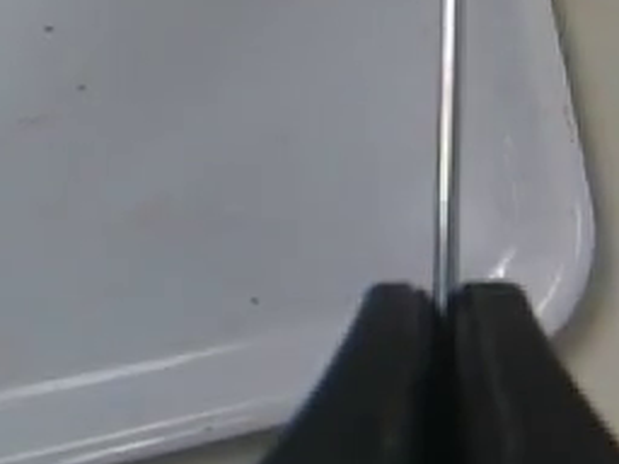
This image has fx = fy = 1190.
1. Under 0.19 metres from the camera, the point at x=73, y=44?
No.
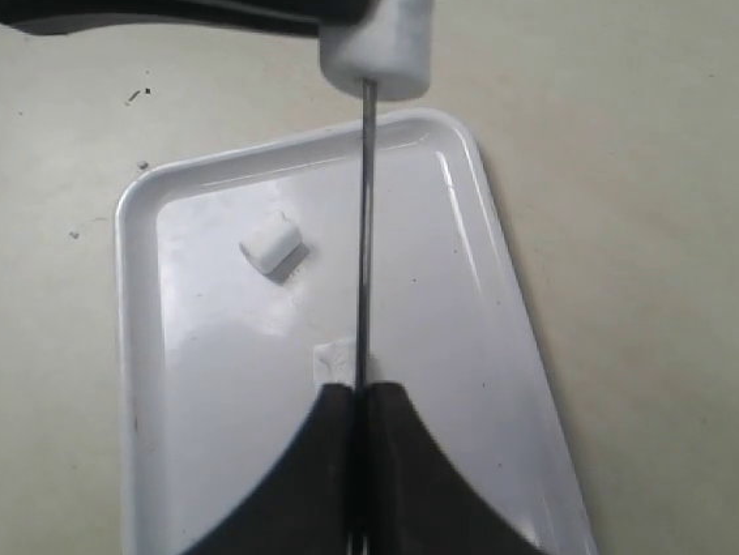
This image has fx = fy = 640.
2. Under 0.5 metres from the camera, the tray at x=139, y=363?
Yes.
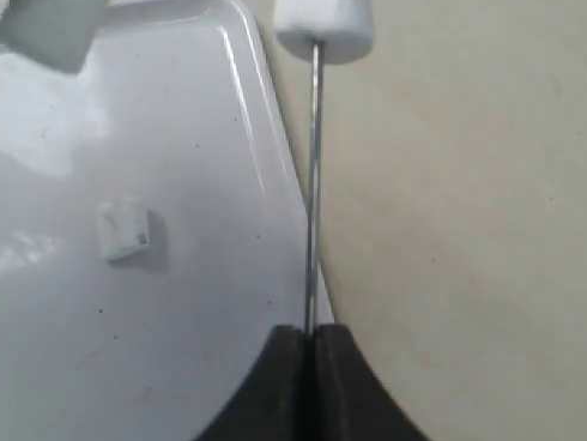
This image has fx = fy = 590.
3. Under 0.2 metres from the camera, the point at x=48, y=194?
No.
